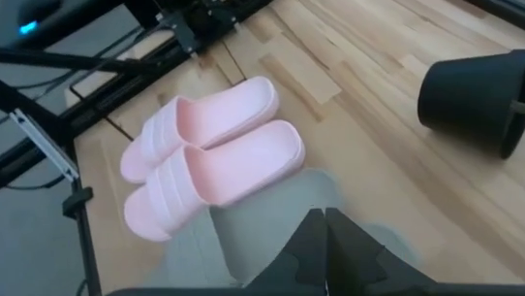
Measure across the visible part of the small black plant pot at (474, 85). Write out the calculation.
Real size ≈ 9.9 cm
Edge pixels: (428, 71), (513, 101)
Size in pixels = √((513 - 428)² + (101 - 71)²) = 90 px
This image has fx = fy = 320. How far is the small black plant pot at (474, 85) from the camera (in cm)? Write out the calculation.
Depth = focal length · real size / size in pixels = 320 · 9.9 / 90 = 35.2 cm
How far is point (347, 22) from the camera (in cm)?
56.4
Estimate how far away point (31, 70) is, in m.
0.60
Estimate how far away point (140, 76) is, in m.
0.65
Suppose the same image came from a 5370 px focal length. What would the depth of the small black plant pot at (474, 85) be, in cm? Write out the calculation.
Depth = focal length · real size / size in pixels = 5370 · 9.9 / 90 = 590.7 cm
